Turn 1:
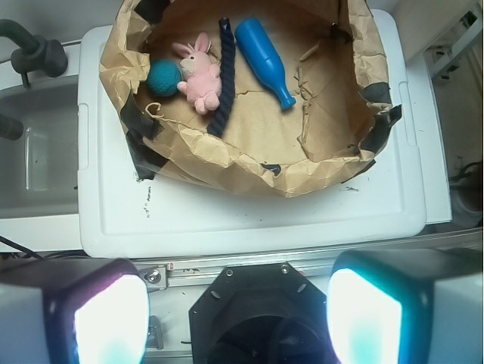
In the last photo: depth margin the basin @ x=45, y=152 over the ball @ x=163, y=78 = 52 millimeters
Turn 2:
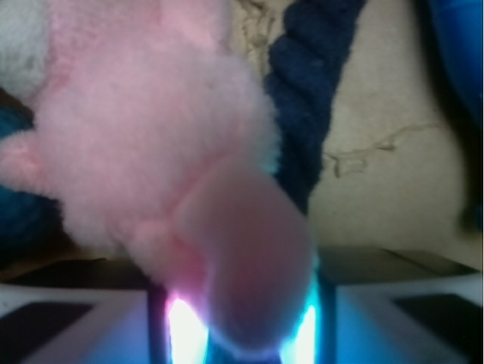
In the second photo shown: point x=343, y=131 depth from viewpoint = 82 millimeters
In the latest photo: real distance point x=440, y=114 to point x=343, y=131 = 34 millimeters
